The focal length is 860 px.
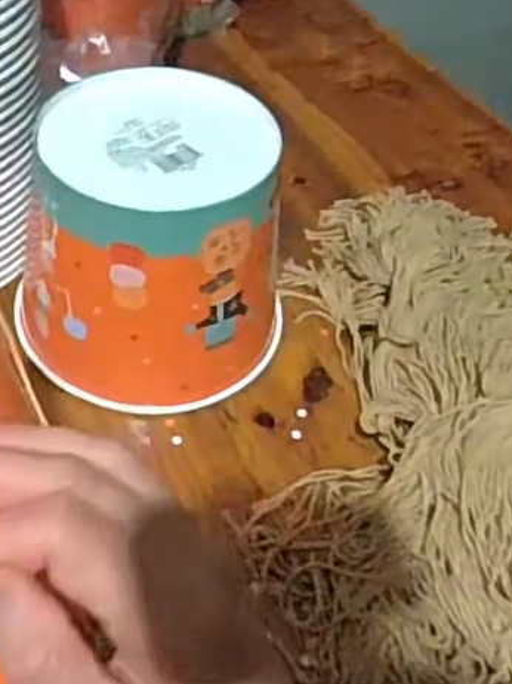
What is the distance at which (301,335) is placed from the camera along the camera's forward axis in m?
0.55

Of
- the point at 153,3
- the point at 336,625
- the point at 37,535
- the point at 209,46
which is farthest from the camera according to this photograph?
the point at 209,46

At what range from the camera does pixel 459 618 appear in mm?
407

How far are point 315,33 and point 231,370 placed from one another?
46.3cm

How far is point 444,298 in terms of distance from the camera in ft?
1.70

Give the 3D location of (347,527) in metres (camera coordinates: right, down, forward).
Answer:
(0.043, 0.091, 0.450)

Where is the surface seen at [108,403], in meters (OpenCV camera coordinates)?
(-0.083, 0.034, 0.481)

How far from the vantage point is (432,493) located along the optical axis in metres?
0.44

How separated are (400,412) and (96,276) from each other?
0.17 meters

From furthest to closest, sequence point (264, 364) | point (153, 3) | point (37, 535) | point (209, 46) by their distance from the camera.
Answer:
point (209, 46) > point (153, 3) > point (264, 364) > point (37, 535)

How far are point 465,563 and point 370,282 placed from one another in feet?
0.64

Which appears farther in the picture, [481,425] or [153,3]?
[153,3]

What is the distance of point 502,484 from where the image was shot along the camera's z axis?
434 mm

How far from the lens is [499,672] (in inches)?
15.61

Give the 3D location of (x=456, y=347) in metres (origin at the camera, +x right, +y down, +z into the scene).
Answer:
(0.107, 0.001, 0.488)

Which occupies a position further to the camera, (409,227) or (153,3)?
(153,3)

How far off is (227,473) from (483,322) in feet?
0.55

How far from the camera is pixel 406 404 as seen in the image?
0.47 meters

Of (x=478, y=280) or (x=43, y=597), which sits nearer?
(x=43, y=597)

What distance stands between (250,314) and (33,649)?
0.29m

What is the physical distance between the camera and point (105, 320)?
0.45 m

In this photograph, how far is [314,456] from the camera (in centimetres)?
48.9

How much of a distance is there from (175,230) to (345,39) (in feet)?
1.58
